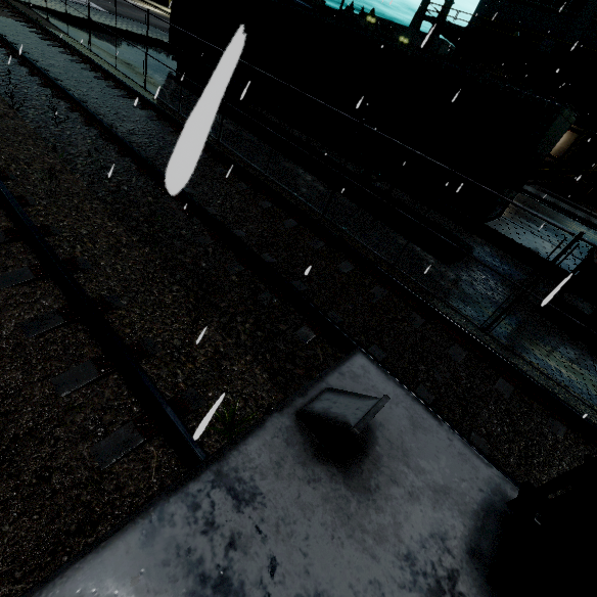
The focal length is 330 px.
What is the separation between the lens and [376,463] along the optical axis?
159 centimetres

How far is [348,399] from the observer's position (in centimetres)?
165

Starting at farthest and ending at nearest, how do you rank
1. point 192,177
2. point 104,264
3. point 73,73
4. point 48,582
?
point 73,73 → point 192,177 → point 104,264 → point 48,582

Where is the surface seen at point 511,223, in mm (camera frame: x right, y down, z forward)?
(8436, -2994, 13232)

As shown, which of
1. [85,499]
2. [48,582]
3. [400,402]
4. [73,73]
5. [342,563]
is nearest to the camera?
[48,582]

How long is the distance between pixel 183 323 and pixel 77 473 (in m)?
1.79

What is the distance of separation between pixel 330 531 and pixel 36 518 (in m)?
2.09

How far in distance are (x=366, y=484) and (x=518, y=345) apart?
20.3 feet

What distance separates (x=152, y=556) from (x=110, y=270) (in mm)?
3681

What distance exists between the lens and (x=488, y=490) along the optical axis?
169 centimetres

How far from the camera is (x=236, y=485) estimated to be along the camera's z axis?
1.30 meters

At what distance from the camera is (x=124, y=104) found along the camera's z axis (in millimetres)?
8707

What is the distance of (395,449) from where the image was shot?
1.69 meters

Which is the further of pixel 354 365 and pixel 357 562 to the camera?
pixel 354 365

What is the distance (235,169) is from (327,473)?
7.40m

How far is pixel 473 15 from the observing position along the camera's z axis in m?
27.5

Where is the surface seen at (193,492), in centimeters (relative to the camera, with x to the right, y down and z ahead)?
(-40, 73, 123)

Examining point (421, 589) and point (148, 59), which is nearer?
point (421, 589)

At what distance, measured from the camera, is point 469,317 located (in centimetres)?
646

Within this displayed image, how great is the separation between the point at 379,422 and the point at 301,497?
0.62m

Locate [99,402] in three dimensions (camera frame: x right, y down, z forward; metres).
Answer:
(-1.72, 0.89, 2.78)

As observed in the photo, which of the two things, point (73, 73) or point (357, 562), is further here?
point (73, 73)

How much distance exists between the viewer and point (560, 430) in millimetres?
4591
